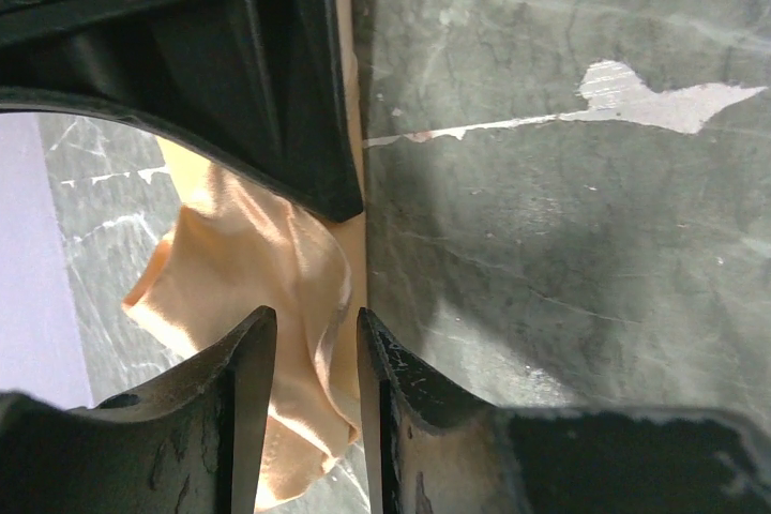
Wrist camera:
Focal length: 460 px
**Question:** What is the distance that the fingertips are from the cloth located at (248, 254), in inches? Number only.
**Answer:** 1.2

